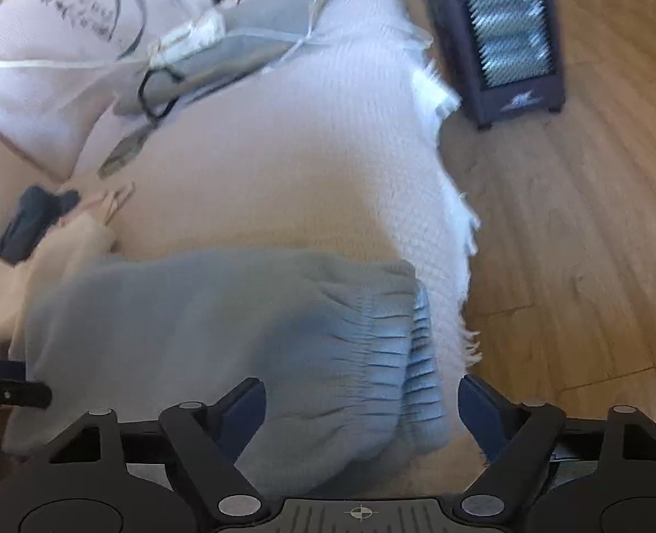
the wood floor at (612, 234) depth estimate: 59.7 cm
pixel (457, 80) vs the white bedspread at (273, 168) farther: pixel (457, 80)
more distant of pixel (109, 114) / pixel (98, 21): pixel (98, 21)
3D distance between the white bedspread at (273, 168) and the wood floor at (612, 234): 59.7 cm
